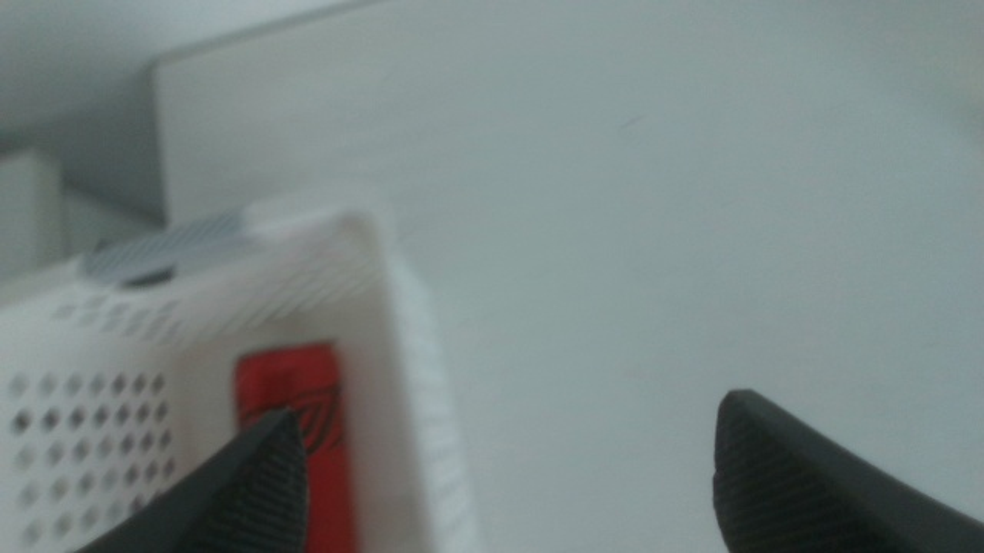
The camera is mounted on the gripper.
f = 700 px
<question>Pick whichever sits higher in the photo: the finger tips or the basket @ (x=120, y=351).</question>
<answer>The basket @ (x=120, y=351) is higher in the photo.</answer>
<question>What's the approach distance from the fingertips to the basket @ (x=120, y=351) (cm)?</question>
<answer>Still 20.4 cm.</answer>
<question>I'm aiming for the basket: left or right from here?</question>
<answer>Easy: left.</answer>
